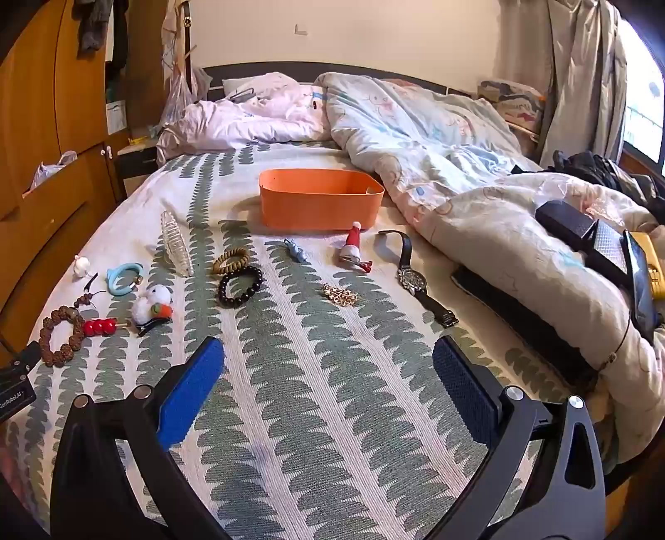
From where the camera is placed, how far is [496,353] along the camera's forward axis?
0.799ft

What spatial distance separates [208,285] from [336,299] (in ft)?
0.55

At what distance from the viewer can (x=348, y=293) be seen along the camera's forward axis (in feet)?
0.96

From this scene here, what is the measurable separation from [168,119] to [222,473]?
149.9cm

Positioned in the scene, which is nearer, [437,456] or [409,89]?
[437,456]

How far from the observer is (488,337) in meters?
0.26

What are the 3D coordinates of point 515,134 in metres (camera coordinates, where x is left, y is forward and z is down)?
(-1.240, 1.208, -0.878)

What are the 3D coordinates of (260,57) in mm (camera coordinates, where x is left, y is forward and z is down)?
(447, 1239, -1377)

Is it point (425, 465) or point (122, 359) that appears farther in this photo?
point (122, 359)

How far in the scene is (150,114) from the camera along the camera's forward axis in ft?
4.08

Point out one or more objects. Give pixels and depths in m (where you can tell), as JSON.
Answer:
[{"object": "coil hair tie", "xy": [231, 261]}, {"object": "santa clip", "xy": [353, 247], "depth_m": 0.343}, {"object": "orange bin", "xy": [318, 200], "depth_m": 0.365}, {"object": "gold brooch", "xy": [341, 294], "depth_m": 0.292}, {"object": "small blue clip", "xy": [295, 249], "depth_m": 0.344}, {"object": "black bead bracelet", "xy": [240, 285]}]

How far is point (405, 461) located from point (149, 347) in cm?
27.9

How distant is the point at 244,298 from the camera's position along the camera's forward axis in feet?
0.92

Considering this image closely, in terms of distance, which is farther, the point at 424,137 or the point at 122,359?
the point at 424,137

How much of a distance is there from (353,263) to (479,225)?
0.19m

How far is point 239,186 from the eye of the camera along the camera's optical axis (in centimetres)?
56.7

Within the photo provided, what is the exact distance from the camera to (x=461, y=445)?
159 mm

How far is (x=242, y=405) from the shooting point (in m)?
0.19
